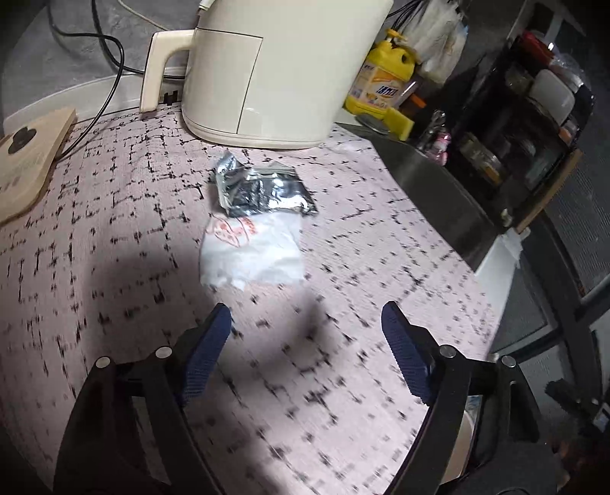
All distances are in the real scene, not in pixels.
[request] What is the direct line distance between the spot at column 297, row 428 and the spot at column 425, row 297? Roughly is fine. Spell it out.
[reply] Eighteen centimetres
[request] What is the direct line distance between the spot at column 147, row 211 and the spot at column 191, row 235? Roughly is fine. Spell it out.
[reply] Five centimetres
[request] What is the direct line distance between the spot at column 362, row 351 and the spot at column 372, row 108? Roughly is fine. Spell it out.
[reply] Fifty-four centimetres
